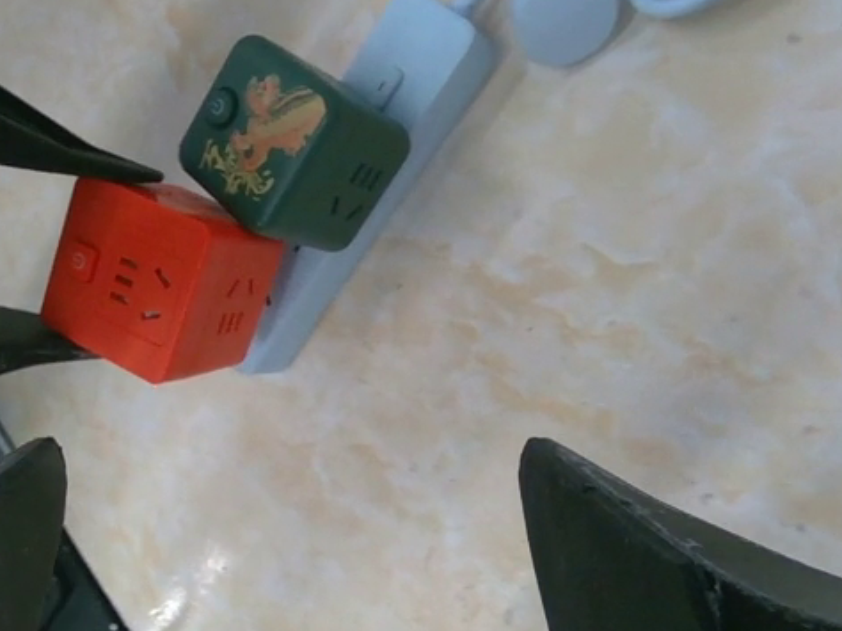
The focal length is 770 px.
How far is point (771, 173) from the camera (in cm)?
25.4
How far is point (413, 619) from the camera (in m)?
0.32
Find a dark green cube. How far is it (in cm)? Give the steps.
Position in the image: (290, 151)
Edge pixels: (203, 102), (375, 202)
Span in pixels = sqrt((375 - 203)^2 + (202 - 102)^2) = 199 px
Actual span: about 7.3 cm
Distance from the camera = focal length * actual span / span in pixels = 770 * 7.3 / 199 = 28.2 cm
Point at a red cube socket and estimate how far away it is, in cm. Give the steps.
Position in the image: (160, 281)
Edge pixels: (58, 250), (259, 314)
Span in pixels = sqrt((259 - 58)^2 + (314 - 250)^2) = 211 px
Actual span: about 7.6 cm
Distance from the camera = focal length * actual span / span in pixels = 770 * 7.6 / 211 = 27.7 cm
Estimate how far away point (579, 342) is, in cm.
28.8
